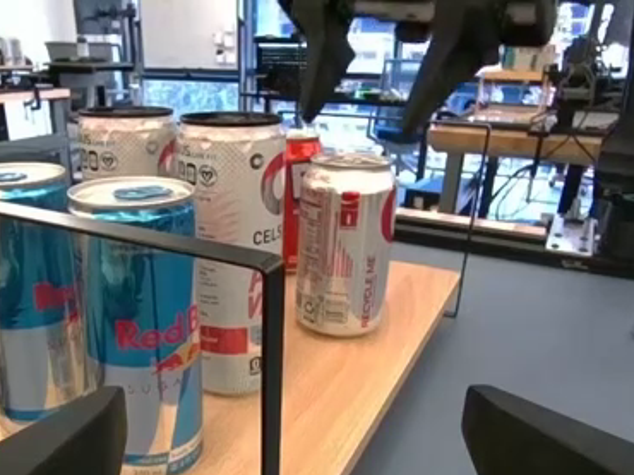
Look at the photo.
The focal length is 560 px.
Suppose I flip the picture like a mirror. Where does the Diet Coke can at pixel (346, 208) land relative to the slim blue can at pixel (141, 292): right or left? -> left
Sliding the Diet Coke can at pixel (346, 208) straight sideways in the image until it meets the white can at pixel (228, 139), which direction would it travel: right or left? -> left
